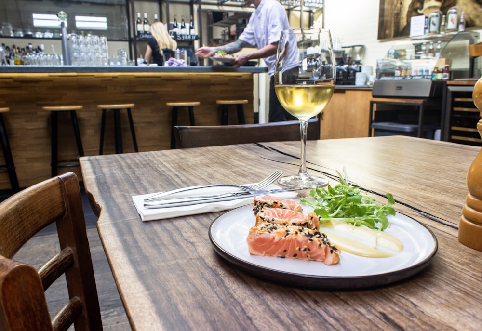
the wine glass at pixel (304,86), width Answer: 8.9 centimetres.
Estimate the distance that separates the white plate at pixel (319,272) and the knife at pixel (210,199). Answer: 24.3 centimetres.
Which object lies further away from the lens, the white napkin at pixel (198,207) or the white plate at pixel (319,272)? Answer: The white napkin.
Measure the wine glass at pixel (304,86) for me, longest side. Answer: 24.1 centimetres.
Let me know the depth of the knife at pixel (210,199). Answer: 74.2 centimetres.
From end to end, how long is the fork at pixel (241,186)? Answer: 20.4 centimetres.
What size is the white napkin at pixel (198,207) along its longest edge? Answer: 20.7 centimetres.
